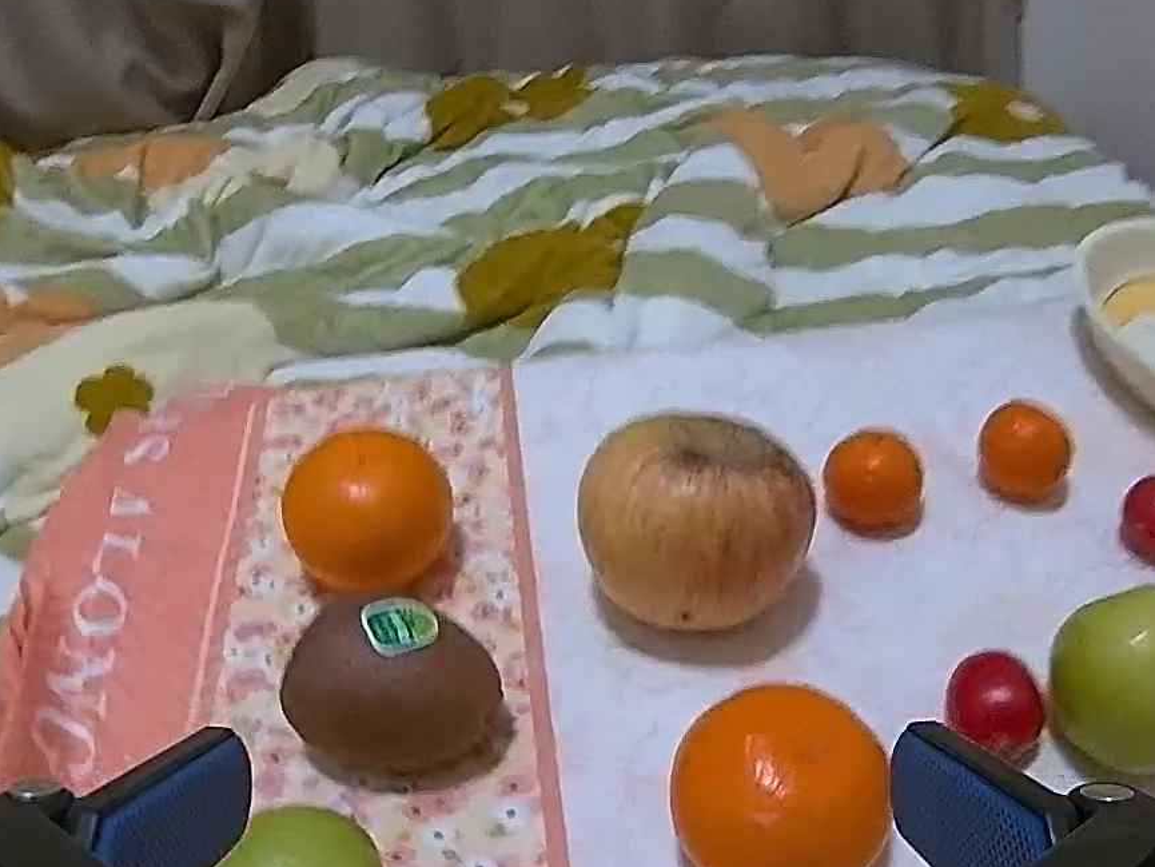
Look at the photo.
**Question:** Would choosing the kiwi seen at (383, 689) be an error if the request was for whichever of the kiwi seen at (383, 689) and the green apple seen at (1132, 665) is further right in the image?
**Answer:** yes

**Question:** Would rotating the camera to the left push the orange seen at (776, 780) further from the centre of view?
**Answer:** yes

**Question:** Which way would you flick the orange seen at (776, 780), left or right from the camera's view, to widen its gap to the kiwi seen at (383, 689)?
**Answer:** right

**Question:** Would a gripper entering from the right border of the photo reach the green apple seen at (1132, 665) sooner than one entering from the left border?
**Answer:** yes

